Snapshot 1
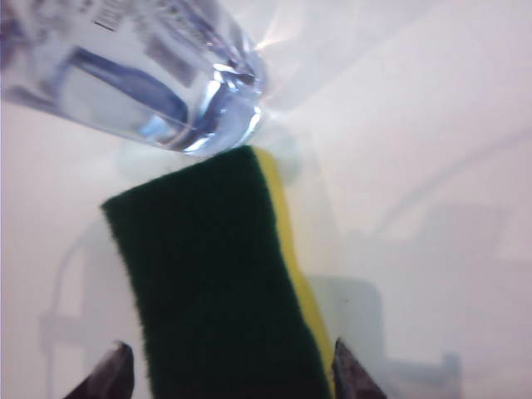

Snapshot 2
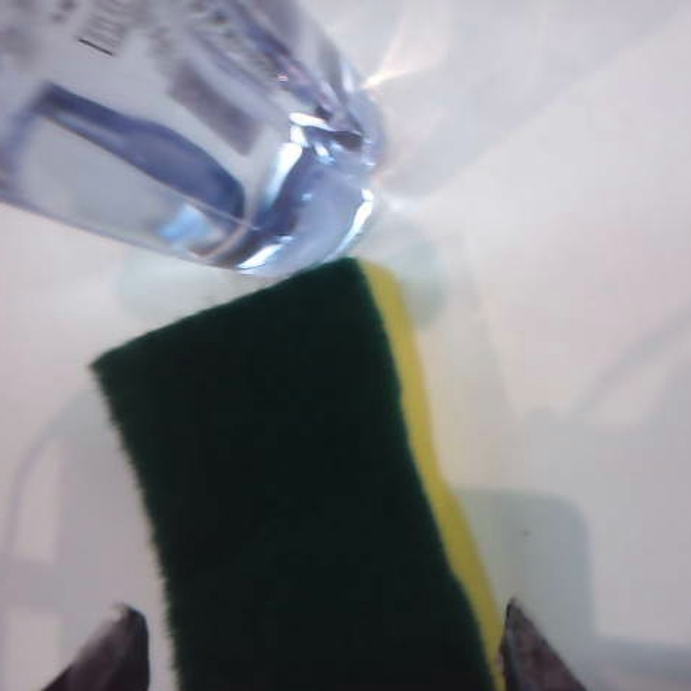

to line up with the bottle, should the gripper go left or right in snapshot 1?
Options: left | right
left

